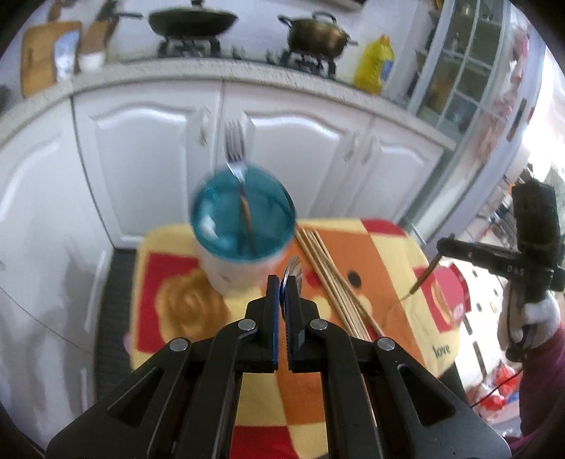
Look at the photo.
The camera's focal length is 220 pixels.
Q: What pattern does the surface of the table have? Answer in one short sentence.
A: It has a patchwork of red, orange and yellow blocks.
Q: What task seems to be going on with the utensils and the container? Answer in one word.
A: Tidying
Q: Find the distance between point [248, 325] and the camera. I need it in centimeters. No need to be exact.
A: 8 centimeters
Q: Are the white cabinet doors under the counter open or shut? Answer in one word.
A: Shut
